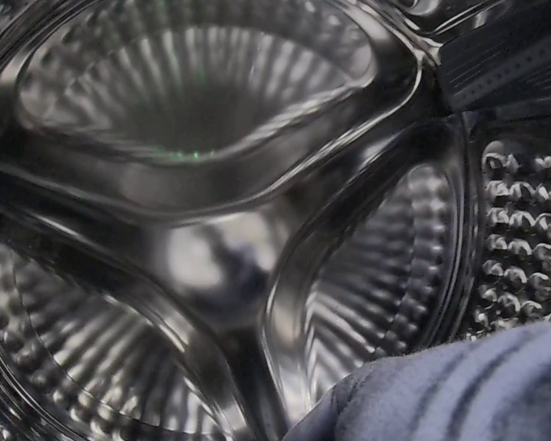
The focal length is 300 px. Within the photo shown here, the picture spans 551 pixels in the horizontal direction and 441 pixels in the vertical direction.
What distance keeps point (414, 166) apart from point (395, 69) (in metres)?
0.093

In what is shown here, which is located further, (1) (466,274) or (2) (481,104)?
(1) (466,274)

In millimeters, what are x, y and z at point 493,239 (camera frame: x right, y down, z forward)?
(214, 12, 253)

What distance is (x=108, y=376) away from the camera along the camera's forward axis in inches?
9.16

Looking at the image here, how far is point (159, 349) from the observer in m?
0.235

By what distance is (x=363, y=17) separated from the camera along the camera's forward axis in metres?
0.258

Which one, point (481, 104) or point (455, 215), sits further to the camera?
point (455, 215)

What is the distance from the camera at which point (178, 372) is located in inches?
9.34

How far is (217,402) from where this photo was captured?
237 millimetres

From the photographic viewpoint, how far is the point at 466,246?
0.932 ft

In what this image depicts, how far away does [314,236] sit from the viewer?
0.237 metres

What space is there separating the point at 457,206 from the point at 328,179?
16.1cm

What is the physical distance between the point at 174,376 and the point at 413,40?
370 millimetres

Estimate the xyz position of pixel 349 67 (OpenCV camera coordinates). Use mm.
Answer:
(57, -136, 255)

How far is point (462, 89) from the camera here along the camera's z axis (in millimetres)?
231

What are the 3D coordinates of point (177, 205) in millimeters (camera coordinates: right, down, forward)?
(-70, -12, 226)

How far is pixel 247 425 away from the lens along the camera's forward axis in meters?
0.237

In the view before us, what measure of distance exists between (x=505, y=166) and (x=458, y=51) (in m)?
0.116

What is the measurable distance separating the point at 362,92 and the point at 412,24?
0.321 ft

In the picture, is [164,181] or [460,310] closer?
[164,181]

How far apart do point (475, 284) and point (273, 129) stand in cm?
25.4
